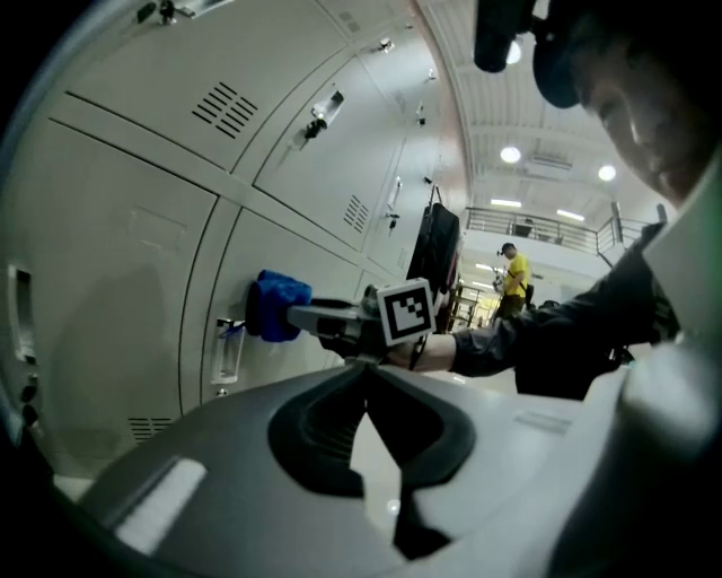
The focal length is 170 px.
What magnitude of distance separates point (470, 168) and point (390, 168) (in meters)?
5.53

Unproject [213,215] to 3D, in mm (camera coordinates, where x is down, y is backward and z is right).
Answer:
(-84, -153, -173)

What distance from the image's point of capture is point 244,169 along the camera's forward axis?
16.3cm

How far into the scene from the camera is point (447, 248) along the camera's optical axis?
1.32m

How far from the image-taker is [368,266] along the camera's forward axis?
436mm

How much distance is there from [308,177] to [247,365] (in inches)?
12.40

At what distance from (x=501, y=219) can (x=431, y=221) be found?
14.726 ft

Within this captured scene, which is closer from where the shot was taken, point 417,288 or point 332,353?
point 417,288

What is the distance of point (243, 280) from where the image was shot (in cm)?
20.2

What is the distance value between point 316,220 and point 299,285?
0.12 metres

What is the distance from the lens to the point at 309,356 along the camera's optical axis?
13.21 inches

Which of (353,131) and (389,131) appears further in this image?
(389,131)

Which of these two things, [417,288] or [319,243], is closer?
[417,288]

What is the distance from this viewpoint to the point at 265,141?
0.554 ft

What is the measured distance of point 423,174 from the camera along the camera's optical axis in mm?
613

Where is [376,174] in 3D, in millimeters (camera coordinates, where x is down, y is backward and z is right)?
(-275, -372, 34)

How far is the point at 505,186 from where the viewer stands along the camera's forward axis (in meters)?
3.44

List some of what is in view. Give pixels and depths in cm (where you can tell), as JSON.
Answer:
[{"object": "cloth", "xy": [271, 304], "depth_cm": 19.2}, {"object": "lock plate", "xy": [225, 350], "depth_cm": 19.6}, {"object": "dark garment", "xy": [434, 254], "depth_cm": 125.0}, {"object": "door", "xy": [123, 282]}]
